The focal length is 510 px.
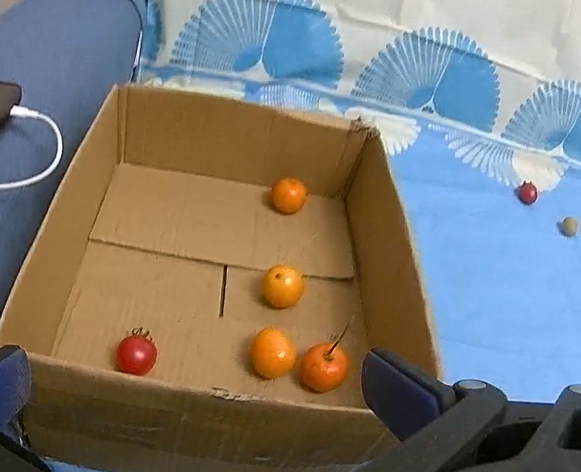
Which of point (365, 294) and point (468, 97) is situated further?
point (468, 97)

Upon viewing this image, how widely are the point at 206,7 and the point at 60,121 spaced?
15.10 inches

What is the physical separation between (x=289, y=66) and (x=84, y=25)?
33.4 centimetres

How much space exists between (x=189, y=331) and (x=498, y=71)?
68.7 cm

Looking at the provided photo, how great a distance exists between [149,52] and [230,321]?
49.8cm

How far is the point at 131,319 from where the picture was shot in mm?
408

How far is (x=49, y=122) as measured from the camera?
0.36 m

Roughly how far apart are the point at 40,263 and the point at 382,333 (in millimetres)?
274

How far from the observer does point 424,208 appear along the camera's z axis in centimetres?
66.4

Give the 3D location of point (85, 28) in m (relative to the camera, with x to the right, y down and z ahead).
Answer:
(-0.244, -0.258, 0.555)

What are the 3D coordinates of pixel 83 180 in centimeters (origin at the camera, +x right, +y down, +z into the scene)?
(-17.7, -4.8, 41.2)

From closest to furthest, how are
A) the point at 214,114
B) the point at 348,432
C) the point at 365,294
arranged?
the point at 348,432 → the point at 365,294 → the point at 214,114

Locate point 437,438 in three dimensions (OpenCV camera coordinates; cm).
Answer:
(2.6, 3.4, 8.0)

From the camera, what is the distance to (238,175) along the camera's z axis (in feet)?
1.85

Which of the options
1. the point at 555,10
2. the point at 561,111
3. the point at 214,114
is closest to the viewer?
the point at 214,114

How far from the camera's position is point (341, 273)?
50.1 centimetres

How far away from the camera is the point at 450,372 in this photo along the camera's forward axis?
1.555 ft

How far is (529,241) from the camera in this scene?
66.5 centimetres

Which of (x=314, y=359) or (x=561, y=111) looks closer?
(x=314, y=359)

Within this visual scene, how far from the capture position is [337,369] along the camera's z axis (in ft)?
1.26

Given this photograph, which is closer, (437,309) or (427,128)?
(437,309)

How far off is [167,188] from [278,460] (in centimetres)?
32.2

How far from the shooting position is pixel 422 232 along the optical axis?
62.6 centimetres
